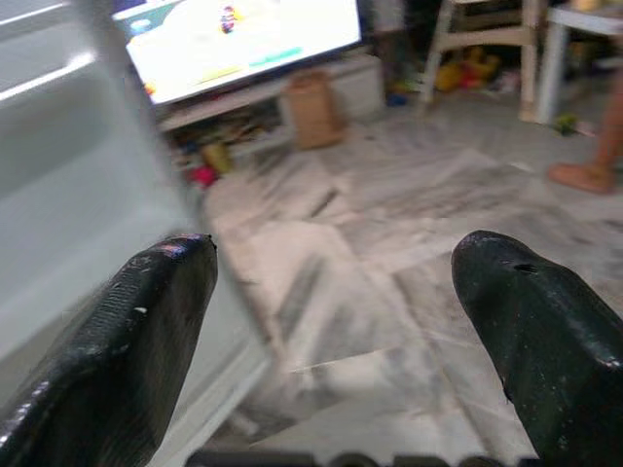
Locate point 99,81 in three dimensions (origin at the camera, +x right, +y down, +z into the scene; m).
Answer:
(-0.222, -0.157, 0.409)

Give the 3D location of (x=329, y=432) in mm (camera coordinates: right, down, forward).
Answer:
(37, 447, 877)

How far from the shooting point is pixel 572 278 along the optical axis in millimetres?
73

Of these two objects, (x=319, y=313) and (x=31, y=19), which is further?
(x=319, y=313)

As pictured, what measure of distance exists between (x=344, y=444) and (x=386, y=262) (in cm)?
57.1

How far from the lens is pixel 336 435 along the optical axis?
2.856 feet

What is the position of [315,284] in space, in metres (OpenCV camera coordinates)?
(0.009, 0.165, 1.248)

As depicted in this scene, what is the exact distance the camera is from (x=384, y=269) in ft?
4.059

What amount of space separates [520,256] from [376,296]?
3.602ft

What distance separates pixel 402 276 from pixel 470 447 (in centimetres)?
49.9

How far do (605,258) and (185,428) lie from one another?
1137 millimetres

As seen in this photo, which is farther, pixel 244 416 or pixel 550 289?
pixel 244 416

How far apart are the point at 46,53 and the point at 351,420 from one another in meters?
0.858

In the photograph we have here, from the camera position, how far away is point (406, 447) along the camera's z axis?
2.716ft

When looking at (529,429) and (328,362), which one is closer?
(529,429)

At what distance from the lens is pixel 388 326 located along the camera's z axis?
1065 millimetres

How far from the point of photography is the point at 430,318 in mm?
1054

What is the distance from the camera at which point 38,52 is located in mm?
371

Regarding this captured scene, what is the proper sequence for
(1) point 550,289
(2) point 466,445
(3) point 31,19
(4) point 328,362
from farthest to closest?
(4) point 328,362, (2) point 466,445, (3) point 31,19, (1) point 550,289

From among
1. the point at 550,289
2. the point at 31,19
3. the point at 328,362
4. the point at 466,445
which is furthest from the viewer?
the point at 328,362

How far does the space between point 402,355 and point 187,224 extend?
0.692 meters

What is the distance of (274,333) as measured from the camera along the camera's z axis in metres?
1.130

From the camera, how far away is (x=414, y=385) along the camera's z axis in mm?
922
